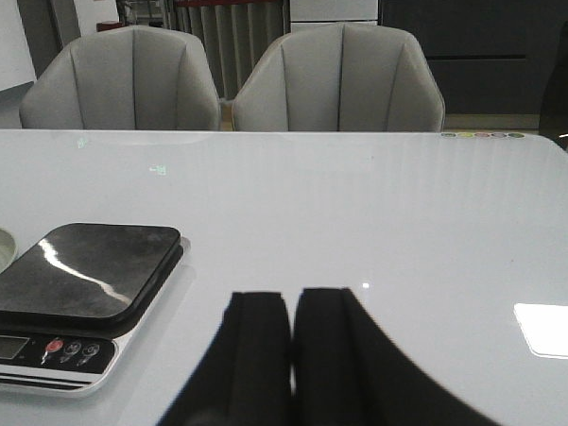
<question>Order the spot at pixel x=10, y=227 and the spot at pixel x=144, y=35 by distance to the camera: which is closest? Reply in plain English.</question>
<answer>The spot at pixel x=10, y=227 is the nearer one.</answer>
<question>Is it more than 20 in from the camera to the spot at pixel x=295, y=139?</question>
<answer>yep</answer>
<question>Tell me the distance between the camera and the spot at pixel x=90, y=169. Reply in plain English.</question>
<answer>The camera is 29.2 in from the spot at pixel x=90, y=169.</answer>
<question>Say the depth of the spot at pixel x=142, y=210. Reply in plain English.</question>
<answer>I'd estimate 23.8 in.</answer>
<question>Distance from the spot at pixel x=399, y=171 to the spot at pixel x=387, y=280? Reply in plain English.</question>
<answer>roughly 11.1 in</answer>
